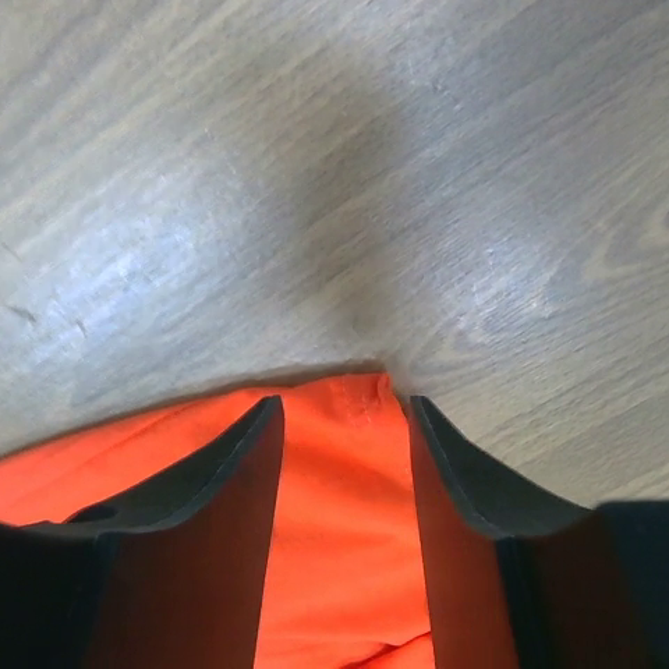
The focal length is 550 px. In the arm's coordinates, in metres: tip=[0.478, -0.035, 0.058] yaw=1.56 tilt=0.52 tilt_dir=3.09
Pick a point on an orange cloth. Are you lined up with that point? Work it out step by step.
Orange cloth: at (344, 602)
Where the gripper would land: (345, 354)
Gap right in the image: about -0.003 m
Gap up in the image: about -0.112 m
Image right, in the arm's axes = (cos(yaw), sin(yaw)) = (cos(1.56), sin(1.56)) = (0.011, 1.000)
Image up, in the arm's axes = (-sin(yaw), cos(yaw)) = (-1.000, 0.011)
Move = gap right * image right + gap up * image up = -0.003 * (0.011, 1.000) + (-0.112) * (-1.000, 0.011) = (0.112, -0.004) m
Goal = tip + move = (0.478, -0.035) + (0.112, -0.004) = (0.590, -0.039) m
Distance to move = sqrt(0.112^2 + (-0.004)^2) = 0.112 m
Lined up (within 0.02 m)? 0.112 >= 0.02, so no
